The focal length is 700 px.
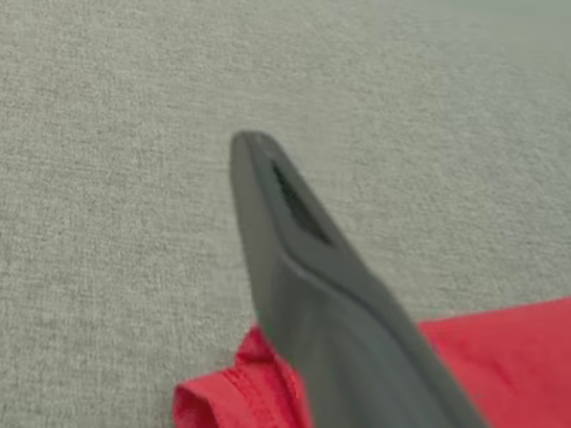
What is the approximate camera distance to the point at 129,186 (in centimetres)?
24.0

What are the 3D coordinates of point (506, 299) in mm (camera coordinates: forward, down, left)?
(273, 27, -72)

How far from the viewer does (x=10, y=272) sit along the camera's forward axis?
0.647 ft

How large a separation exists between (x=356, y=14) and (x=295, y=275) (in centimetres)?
35.4

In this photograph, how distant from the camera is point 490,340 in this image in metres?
0.260

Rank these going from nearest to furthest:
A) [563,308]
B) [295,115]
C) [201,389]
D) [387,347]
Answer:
[387,347] → [201,389] → [563,308] → [295,115]

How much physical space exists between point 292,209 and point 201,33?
254 millimetres

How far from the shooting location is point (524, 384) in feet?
0.841

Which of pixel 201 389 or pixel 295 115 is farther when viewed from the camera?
pixel 295 115

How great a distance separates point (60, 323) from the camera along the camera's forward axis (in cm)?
19.4

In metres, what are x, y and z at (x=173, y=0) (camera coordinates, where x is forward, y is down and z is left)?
(0.351, -0.110, 0.055)

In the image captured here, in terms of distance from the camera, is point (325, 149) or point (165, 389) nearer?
point (165, 389)

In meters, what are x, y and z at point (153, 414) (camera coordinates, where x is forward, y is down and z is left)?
(0.191, 0.053, 0.035)

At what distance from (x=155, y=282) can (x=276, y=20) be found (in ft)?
0.661

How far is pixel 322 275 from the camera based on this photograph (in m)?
0.086

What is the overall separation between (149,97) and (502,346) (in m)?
0.150

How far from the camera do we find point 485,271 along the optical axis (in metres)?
0.279

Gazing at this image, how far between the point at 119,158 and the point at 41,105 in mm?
38

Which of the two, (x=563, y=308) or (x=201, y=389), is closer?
(x=201, y=389)

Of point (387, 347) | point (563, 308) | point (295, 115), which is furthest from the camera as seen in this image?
point (295, 115)

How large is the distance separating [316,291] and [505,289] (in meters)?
0.204

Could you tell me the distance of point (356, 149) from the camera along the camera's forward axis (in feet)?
0.995

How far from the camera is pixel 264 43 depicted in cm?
34.4
